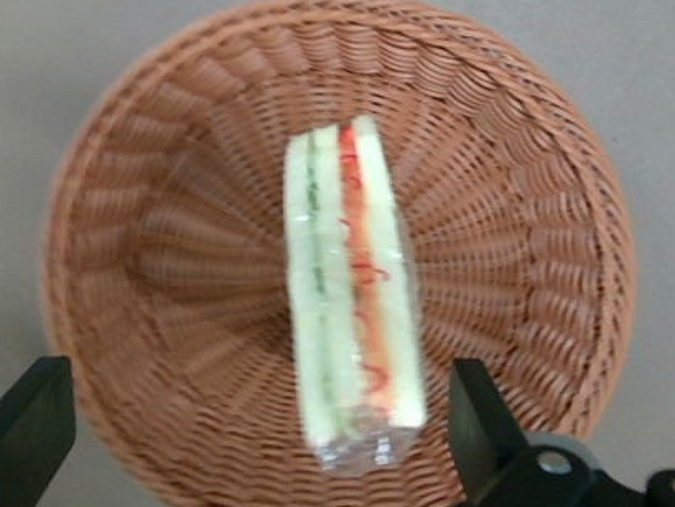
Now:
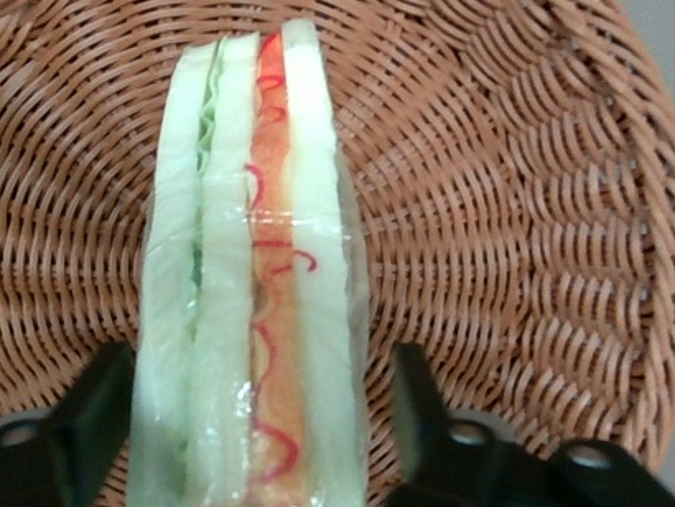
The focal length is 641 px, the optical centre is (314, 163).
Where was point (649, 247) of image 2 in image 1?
[598, 246]
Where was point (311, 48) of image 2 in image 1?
[373, 137]
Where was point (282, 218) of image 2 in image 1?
[365, 251]
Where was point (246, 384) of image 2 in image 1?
[355, 345]
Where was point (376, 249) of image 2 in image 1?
[424, 254]
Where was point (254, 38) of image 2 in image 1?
[334, 129]
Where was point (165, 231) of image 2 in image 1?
[299, 262]
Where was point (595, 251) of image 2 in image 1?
[568, 246]
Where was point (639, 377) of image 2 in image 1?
[598, 328]
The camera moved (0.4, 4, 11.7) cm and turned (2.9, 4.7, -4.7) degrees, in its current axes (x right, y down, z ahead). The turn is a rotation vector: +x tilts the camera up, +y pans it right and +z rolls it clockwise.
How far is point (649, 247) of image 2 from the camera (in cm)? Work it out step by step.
Same point in image 1: (598, 246)
Lens distortion: small
Corrected for the turn = (598, 246) rotated by (-2.9, -4.7, 4.7) degrees = (531, 296)
Disparity in x = 531 - 649 = -118 px
Pixels from centre = 531 - 314 = 217 px
Depth = (focal length * move right - pixels from centre * move ahead) / disparity = (641 * 0.4 - 217 * 11.7) / (-118) = (256.4 - 2538.9) / (-118) = -2282.5 / (-118) = 19.3 cm
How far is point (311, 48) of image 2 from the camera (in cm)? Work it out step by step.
Same point in image 1: (373, 137)
Lens distortion: small
Corrected for the turn = (373, 137) rotated by (-2.9, -4.7, 4.7) degrees = (321, 172)
Disparity in y = 172 - 48 = 124 px
Pixels from centre = 172 - 163 = 9 px
Depth = (focal length * move down - pixels from centre * move ahead) / disparity = (641 * 4 - 9 * 11.7) / 124 = (2564 - 105.3) / 124 = 2458.7 / 124 = 19.8 cm
